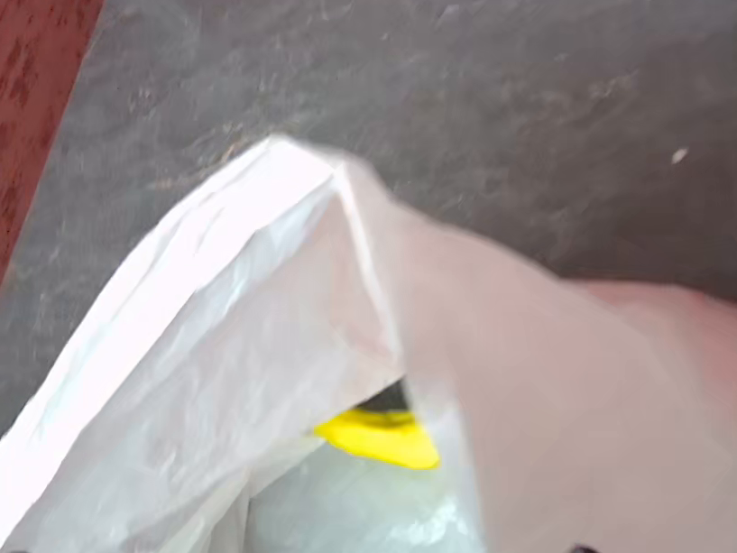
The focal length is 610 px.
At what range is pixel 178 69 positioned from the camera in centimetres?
61.3

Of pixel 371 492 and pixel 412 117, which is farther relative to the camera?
pixel 412 117

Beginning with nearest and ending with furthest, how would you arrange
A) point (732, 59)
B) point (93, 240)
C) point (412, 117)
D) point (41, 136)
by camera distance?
point (732, 59), point (412, 117), point (93, 240), point (41, 136)

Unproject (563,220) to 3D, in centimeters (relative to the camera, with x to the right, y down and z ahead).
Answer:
(11.3, -3.2, 38.1)

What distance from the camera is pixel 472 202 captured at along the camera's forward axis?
1.352 ft

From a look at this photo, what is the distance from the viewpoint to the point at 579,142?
1.284 ft

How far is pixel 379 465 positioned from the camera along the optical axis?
384mm

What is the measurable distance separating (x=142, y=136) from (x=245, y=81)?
0.455 feet

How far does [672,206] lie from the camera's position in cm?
35.6

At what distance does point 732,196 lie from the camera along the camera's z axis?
344 millimetres

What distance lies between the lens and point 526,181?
0.398 m

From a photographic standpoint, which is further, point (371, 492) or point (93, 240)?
point (93, 240)

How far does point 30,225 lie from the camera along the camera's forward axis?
2.185 feet

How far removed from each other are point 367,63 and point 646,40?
0.653 feet

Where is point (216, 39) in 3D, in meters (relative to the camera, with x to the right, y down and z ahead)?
(-0.159, -0.228, 0.599)

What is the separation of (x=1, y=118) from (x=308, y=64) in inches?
17.29

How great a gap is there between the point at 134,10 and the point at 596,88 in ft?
1.812
